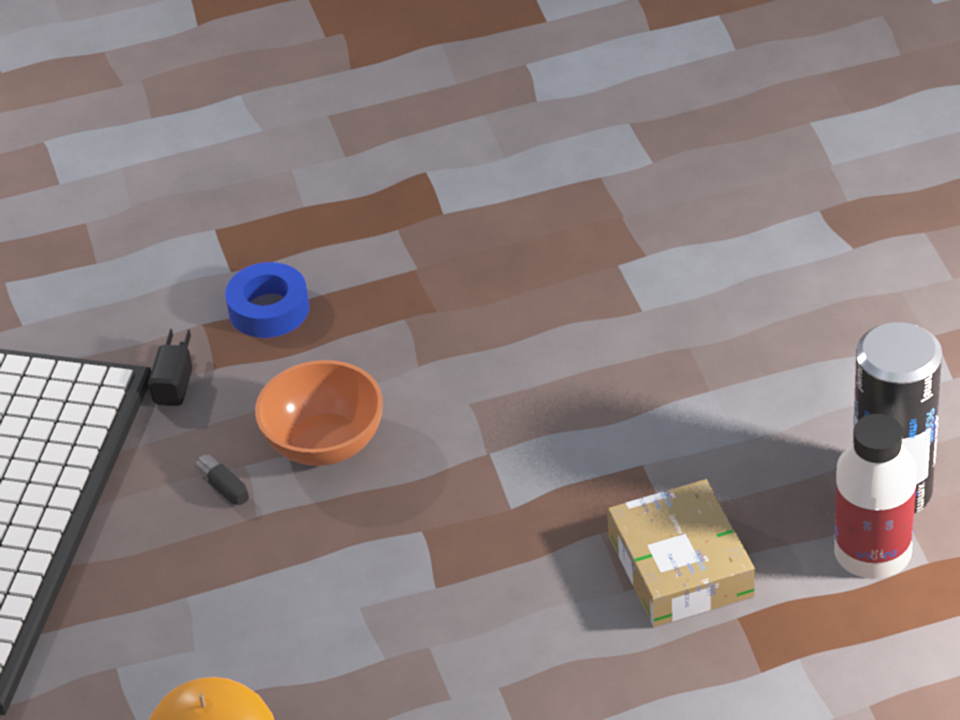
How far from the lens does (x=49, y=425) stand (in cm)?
195.2

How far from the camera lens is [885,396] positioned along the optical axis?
1783 mm

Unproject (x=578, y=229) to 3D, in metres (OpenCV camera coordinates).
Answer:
(0.071, -0.095, 2.081)

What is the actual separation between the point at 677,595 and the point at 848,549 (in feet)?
0.379

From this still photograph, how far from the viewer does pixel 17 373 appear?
6.531 feet

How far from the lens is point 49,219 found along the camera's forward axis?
6.979ft

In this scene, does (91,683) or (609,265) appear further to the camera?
(609,265)

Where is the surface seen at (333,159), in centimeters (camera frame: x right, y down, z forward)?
(-11.0, -15.0, 215.4)

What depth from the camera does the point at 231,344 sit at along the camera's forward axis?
79.55 inches

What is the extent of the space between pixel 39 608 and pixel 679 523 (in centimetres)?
41.3

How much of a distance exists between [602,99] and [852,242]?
0.803 ft

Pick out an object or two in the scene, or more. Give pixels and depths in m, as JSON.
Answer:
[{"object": "charger", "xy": [171, 372], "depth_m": 1.966}]

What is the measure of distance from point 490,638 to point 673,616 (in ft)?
0.382

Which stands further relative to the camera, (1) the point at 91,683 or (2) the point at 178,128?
(2) the point at 178,128

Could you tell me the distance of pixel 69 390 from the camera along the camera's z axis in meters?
1.977

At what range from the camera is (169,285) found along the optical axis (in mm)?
2068

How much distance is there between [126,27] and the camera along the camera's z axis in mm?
2284
